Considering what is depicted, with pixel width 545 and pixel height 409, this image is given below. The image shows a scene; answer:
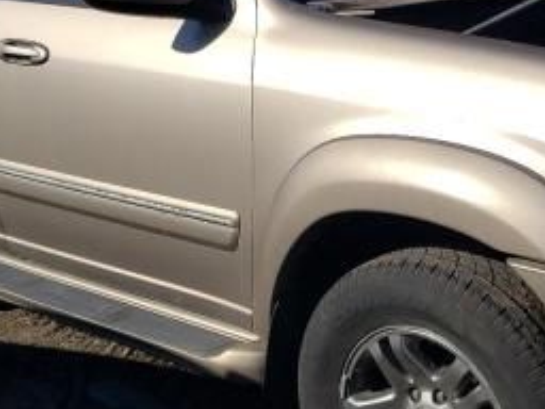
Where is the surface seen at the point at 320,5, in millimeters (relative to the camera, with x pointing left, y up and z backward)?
(-128, 527, -2983)

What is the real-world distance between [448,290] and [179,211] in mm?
925

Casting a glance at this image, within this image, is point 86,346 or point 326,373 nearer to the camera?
point 326,373

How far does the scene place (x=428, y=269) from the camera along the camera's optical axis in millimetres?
2620

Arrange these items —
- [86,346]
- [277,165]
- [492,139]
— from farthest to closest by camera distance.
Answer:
[86,346] > [277,165] > [492,139]

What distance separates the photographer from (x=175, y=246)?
3258 millimetres

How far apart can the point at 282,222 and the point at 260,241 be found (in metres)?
0.13

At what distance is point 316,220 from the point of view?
2800 millimetres

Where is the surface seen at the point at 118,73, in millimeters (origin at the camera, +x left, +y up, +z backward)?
(437, 373, -3253)

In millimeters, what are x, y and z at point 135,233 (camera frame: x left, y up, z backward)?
(403, -85, -3364)

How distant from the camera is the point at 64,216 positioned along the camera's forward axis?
3590 mm

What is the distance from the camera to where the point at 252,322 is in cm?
314

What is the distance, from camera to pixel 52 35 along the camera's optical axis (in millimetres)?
3476

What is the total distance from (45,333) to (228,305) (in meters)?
1.65

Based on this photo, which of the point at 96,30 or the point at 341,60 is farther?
the point at 96,30

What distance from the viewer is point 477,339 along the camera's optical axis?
2.51m

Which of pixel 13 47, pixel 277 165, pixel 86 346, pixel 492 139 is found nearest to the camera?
pixel 492 139

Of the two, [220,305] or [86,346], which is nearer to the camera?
[220,305]

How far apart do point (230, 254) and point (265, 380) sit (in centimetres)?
36

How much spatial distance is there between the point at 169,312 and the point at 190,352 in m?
0.25

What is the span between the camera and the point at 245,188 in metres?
2.99

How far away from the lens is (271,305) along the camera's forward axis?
3.04m

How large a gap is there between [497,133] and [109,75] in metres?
1.28
